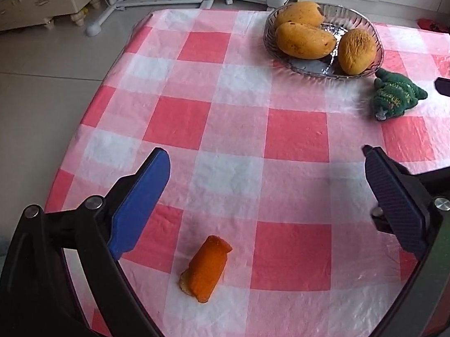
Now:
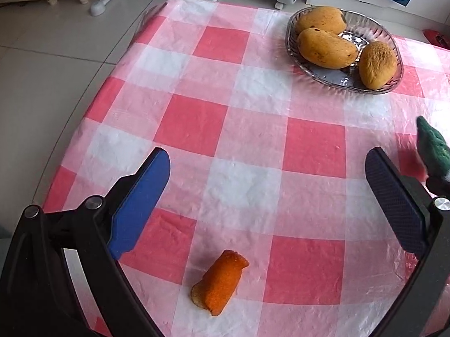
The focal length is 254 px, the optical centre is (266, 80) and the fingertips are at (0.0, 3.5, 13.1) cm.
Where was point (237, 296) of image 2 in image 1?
[224, 283]
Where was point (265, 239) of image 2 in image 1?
[250, 225]
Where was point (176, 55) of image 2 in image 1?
[162, 60]
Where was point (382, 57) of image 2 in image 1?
[360, 42]
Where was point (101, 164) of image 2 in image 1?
[97, 164]
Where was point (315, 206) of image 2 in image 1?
[299, 190]
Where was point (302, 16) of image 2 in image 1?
[280, 13]
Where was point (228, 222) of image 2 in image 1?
[213, 210]
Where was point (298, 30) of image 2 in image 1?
[275, 26]
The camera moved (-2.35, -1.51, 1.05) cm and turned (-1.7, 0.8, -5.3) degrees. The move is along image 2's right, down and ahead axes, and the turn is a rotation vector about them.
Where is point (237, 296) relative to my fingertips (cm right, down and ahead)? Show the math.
Same point in image 1: (224, 283)
Lens distortion: too large to triangulate
Depth by eye: about 12.7 cm
Right of the camera: about -2.0 cm
Down from the camera: about 15.0 cm
From the fingertips = (right, down, depth) - fingertips = (-2.0, 15.0, 12.7) - (0.0, 3.5, 13.1) = (-2.0, 11.5, -0.4) cm
Between the fingers? no
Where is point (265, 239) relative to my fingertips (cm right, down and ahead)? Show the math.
Same point in image 1: (250, 225)
Lens distortion: too large to triangulate
Depth by eye: about 16.0 cm
Right of the camera: about 0.0 cm
Down from the camera: about 11.7 cm
From the fingertips = (right, down, depth) - fingertips = (0.0, 11.7, 16.0) - (0.0, 3.5, 13.1) = (0.0, 8.2, 2.9) cm
Between the fingers? no
